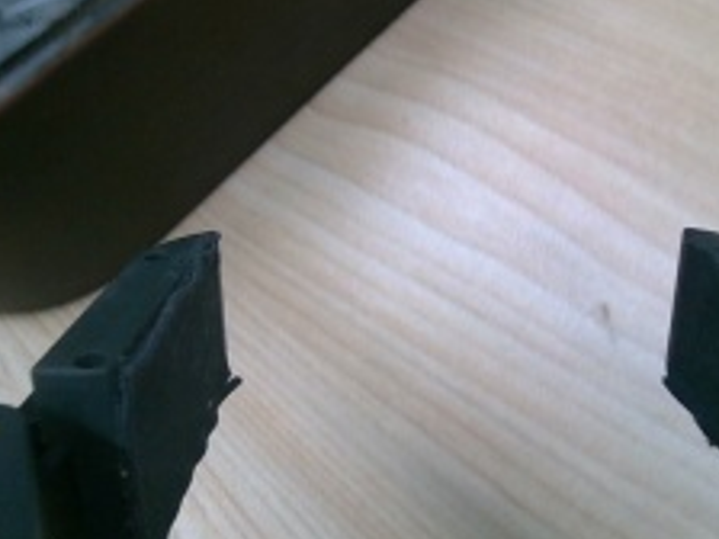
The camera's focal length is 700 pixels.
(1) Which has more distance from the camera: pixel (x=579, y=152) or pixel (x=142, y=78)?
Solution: pixel (x=579, y=152)
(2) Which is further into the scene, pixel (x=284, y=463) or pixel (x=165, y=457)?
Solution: pixel (x=284, y=463)
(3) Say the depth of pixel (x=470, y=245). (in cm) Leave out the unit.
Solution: 17.4
